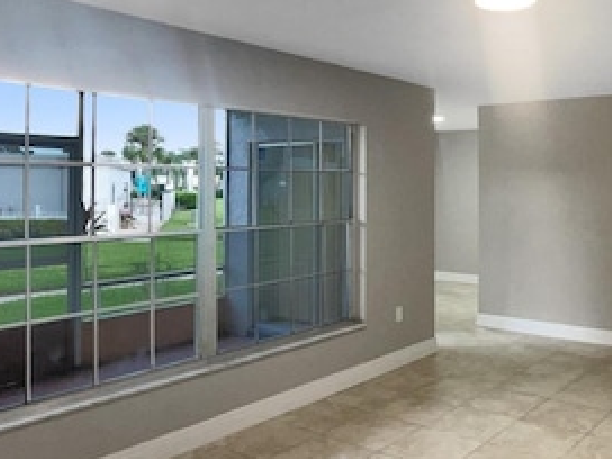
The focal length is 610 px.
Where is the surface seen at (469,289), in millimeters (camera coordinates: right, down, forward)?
(2468, 897, 8739)

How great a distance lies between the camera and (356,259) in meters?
4.86

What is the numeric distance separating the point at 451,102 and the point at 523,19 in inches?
118

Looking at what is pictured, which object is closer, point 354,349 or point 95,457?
point 95,457

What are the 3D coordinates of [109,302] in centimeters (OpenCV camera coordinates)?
(-105, 43, 384)

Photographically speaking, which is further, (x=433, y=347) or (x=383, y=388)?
(x=433, y=347)

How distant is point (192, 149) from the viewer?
3.85 metres

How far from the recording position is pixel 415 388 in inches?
177

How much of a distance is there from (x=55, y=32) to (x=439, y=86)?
121 inches

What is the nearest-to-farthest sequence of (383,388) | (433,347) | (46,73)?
(46,73) → (383,388) → (433,347)

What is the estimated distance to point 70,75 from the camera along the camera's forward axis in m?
3.28

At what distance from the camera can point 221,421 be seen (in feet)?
12.6

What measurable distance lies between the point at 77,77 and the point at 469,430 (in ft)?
9.37

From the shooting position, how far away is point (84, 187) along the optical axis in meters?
3.51

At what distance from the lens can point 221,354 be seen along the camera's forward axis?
401 cm

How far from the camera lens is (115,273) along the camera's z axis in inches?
147

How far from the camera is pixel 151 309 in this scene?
12.0 feet

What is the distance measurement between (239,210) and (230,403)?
4.05 ft

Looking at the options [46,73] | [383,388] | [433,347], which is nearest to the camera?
[46,73]

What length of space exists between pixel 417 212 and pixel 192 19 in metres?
2.55

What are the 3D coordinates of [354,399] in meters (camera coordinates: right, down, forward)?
(0.38, 1.22, 4.35)

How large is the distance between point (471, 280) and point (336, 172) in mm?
4969

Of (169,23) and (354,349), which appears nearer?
(169,23)
